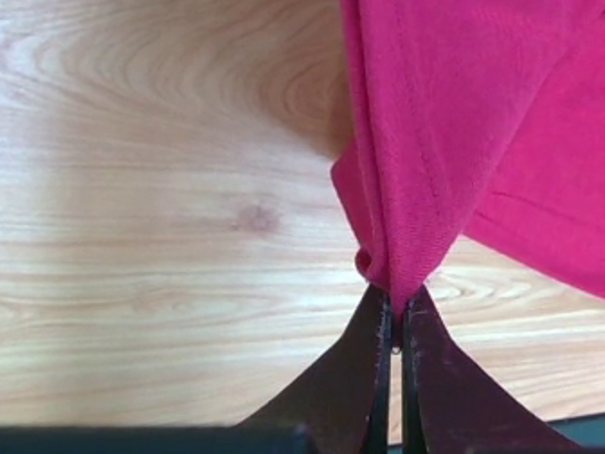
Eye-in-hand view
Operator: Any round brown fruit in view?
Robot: no
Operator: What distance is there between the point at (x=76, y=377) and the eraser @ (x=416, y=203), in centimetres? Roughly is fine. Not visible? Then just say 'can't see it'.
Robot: can't see it
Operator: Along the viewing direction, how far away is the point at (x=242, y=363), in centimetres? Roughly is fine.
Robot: 29 centimetres
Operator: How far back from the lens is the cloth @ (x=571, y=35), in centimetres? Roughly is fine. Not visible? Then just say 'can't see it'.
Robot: 25 centimetres
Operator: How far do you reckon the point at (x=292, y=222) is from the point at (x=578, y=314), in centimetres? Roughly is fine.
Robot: 16 centimetres
